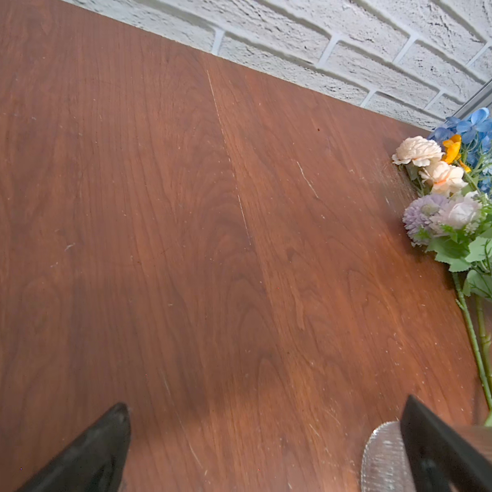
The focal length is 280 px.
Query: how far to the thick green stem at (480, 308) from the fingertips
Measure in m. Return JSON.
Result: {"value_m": 0.400}
